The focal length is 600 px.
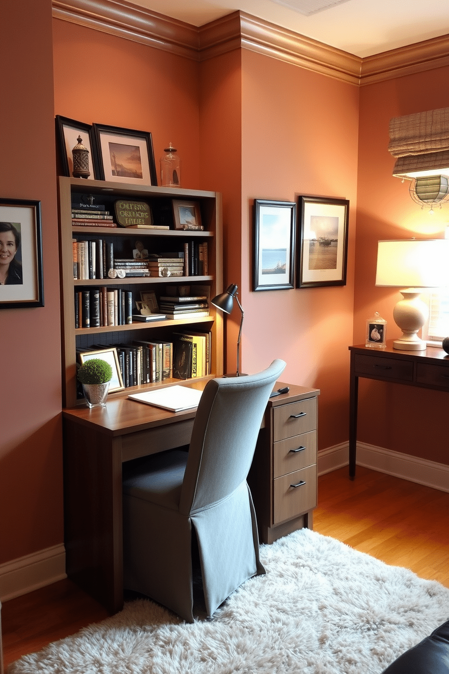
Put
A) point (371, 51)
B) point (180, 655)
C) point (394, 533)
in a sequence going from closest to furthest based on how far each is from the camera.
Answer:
point (180, 655)
point (394, 533)
point (371, 51)

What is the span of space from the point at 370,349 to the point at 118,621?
209 centimetres

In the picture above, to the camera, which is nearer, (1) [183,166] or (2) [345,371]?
(1) [183,166]

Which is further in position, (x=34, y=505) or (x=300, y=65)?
(x=300, y=65)

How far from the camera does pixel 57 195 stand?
100.0 inches

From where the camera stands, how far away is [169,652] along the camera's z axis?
6.93 ft

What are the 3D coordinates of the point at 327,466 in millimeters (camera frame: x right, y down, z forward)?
(683, 861, 3963)

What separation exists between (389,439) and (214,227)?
6.09ft

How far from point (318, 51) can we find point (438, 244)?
1.33 m

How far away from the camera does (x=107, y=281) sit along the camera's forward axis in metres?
2.75

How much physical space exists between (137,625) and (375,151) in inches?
121

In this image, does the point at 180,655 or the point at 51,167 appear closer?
the point at 180,655

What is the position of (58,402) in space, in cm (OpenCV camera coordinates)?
(-73, 29, 260)

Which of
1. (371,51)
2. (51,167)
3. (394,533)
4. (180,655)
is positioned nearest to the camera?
(180,655)

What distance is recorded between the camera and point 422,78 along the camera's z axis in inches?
139

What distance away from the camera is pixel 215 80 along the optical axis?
3.31 m

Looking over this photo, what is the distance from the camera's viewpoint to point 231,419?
2.21 m

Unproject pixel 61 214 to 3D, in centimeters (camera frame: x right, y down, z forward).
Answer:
(-69, -52, 253)

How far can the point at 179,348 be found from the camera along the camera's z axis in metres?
3.28

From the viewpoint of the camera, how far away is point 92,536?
8.13 feet

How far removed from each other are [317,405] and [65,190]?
62.8 inches

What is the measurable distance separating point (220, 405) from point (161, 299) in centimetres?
122

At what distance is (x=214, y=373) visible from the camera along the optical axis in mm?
3326
